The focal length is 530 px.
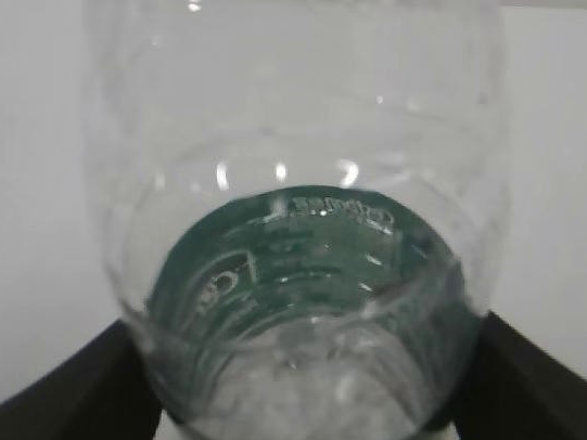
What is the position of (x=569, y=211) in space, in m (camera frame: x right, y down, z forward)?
(0.114, -0.003, 0.218)

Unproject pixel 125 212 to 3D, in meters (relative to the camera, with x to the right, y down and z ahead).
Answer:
(-0.073, -0.003, 0.235)

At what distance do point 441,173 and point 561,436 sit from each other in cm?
18.4

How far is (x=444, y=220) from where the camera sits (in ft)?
0.726

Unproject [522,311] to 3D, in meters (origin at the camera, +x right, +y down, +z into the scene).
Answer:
(0.079, 0.032, 0.184)

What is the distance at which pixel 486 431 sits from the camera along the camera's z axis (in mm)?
98

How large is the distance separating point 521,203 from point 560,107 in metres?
0.083

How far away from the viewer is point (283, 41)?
355 millimetres

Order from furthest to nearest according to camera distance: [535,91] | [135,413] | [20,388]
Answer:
1. [535,91]
2. [20,388]
3. [135,413]

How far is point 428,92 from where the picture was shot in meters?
0.300

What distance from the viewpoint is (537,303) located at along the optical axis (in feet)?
0.610

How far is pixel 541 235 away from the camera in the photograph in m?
0.209

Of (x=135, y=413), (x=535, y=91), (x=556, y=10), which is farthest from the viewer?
(x=556, y=10)

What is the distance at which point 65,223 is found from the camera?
8.95 inches

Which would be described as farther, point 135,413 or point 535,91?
point 535,91

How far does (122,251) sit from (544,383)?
0.566ft

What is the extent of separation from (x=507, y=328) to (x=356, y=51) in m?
0.273

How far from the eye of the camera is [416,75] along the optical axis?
0.315m

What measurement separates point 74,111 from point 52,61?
0.215ft

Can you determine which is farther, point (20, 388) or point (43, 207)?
point (43, 207)

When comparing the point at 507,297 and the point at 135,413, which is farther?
the point at 507,297

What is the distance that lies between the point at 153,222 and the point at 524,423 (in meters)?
0.180

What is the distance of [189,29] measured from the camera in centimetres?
36.9
